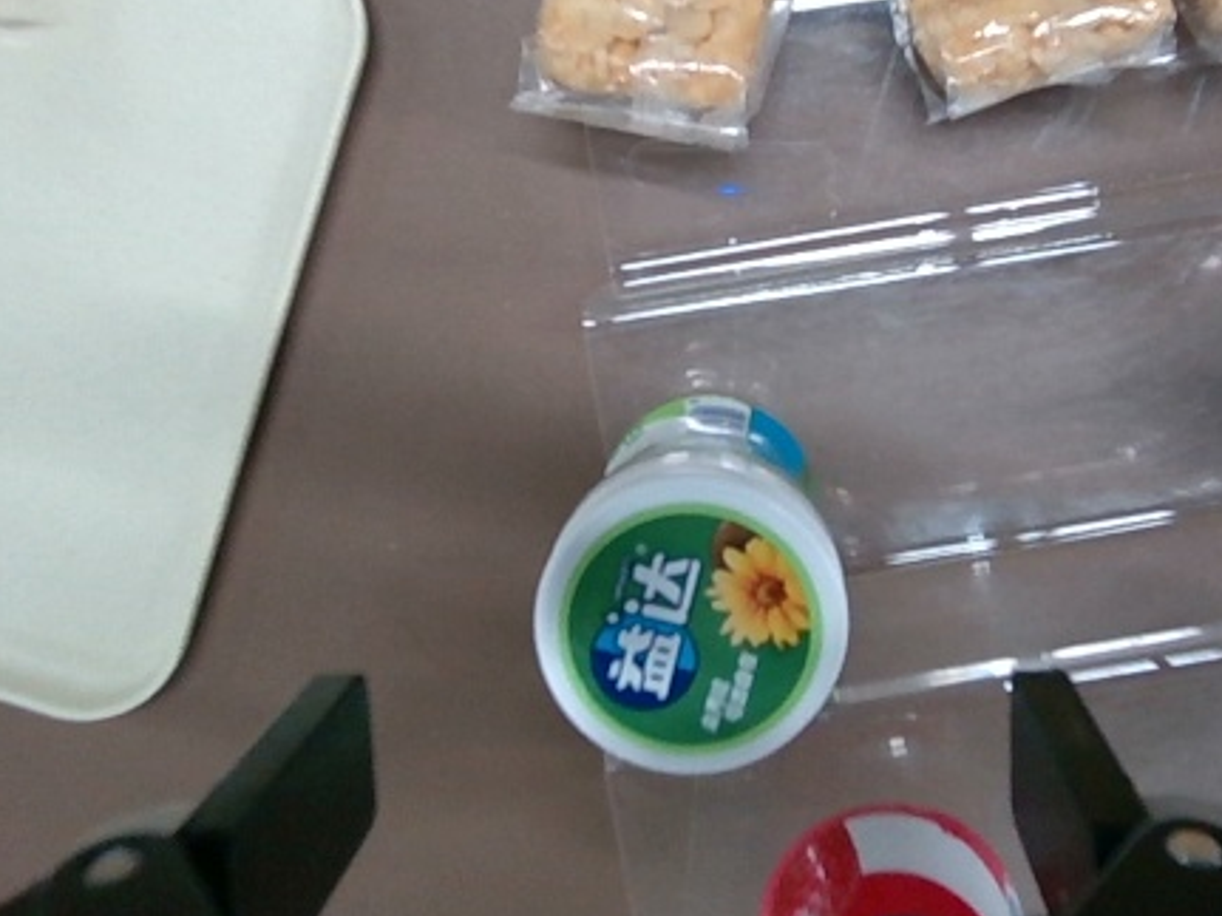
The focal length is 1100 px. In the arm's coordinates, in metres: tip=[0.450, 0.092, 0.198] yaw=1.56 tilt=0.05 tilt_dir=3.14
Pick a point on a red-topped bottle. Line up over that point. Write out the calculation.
Red-topped bottle: at (891, 908)
Going straight down, the gripper lands at: (714, 601)
Offset right in the image ≈ 0.029 m
Offset up in the image ≈ -0.052 m
Image right, in the arm's axes = (cos(yaw), sin(yaw)) = (cos(1.56), sin(1.56)) = (0.011, 1.000)
Image up, in the arm's axes = (-sin(yaw), cos(yaw)) = (-1.000, 0.011)
Move = offset right × image right + offset up × image up = 0.029 × (0.011, 1.000) + (-0.052) × (-1.000, 0.011) = (0.052, 0.028) m
New position = tip + move = (0.450, 0.092) + (0.052, 0.028) = (0.502, 0.120) m
Distance to move = √(0.052² + 0.028²) = 0.059 m
Lined up already (within 0.02 m)? 0.059 ≥ 0.02, so no
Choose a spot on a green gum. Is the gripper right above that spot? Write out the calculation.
Green gum: at (690, 628)
Going straight down, the gripper lands at: (714, 601)
Offset right in the image ≈ -0.005 m
Offset up in the image ≈ -0.004 m
Image right, in the arm's axes = (cos(yaw), sin(yaw)) = (cos(1.56), sin(1.56)) = (0.011, 1.000)
Image up, in the arm's axes = (-sin(yaw), cos(yaw)) = (-1.000, 0.011)
Move = offset right × image right + offset up × image up = -0.005 × (0.011, 1.000) + (-0.004) × (-1.000, 0.011) = (0.004, -0.005) m
New position = tip + move = (0.450, 0.092) + (0.004, -0.005) = (0.454, 0.087) m
Distance to move = √(0.004² + (-0.005)²) = 0.006 m
Lined up (within 0.02 m)? 0.006 < 0.02, so yes
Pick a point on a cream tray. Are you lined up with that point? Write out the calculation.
Cream tray: at (46, 276)
Going straight down, the gripper lands at: (714, 601)
Offset right in the image ≈ -0.225 m
Offset up in the image ≈ 0.054 m
Image right, in the arm's axes = (cos(yaw), sin(yaw)) = (cos(1.56), sin(1.56)) = (0.011, 1.000)
Image up, in the arm's axes = (-sin(yaw), cos(yaw)) = (-1.000, 0.011)
Move = offset right × image right + offset up × image up = -0.225 × (0.011, 1.000) + 0.054 × (-1.000, 0.011) = (-0.056, -0.224) m
New position = tip + move = (0.450, 0.092) + (-0.056, -0.224) = (0.394, -0.132) m
Distance to move = √((-0.056)² + (-0.224)²) = 0.231 m
Lined up (within 0.02 m)? 0.231 ≥ 0.02, so no
